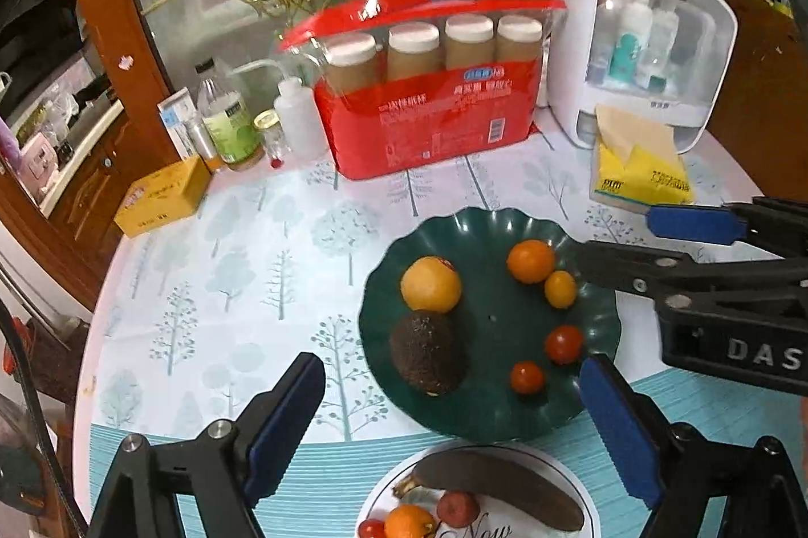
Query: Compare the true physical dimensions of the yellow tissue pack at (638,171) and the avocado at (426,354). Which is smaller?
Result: avocado
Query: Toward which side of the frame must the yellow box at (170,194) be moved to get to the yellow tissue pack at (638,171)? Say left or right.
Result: right
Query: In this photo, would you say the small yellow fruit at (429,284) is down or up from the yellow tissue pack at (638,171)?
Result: down
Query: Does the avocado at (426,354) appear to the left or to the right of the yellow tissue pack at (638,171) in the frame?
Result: left
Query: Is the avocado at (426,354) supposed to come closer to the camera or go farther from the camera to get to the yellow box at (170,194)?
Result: farther
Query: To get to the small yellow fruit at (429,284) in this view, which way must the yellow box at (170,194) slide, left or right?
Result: right
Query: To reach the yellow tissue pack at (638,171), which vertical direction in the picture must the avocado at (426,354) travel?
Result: up
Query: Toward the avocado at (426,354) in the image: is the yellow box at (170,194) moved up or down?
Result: down
